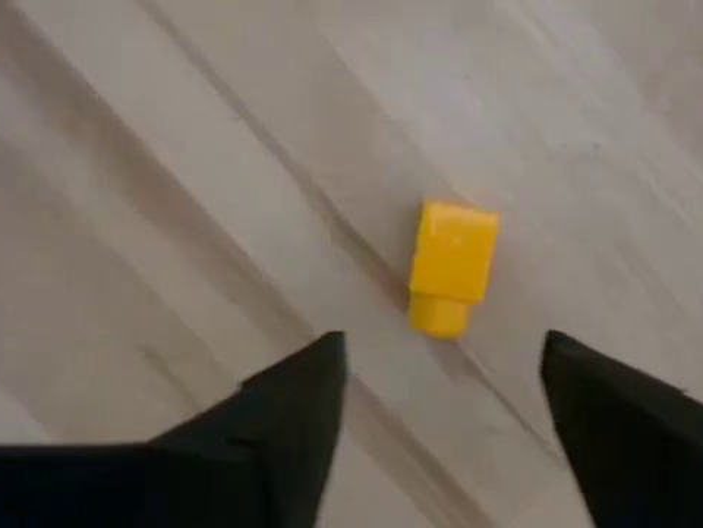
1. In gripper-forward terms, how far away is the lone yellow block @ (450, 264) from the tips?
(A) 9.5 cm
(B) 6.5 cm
(A)
